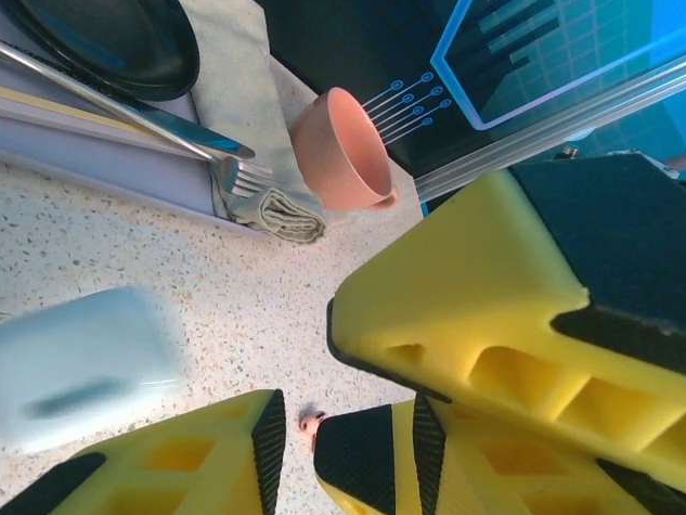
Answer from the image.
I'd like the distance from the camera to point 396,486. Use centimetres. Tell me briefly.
The image puts point 396,486 at a depth of 10 centimetres.
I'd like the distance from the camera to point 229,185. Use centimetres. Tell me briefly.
The image puts point 229,185 at a depth of 31 centimetres.
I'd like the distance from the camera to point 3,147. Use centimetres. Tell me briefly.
The image puts point 3,147 at a depth of 20 centimetres.
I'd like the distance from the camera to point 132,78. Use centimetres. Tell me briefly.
The image puts point 132,78 at a depth of 27 centimetres.
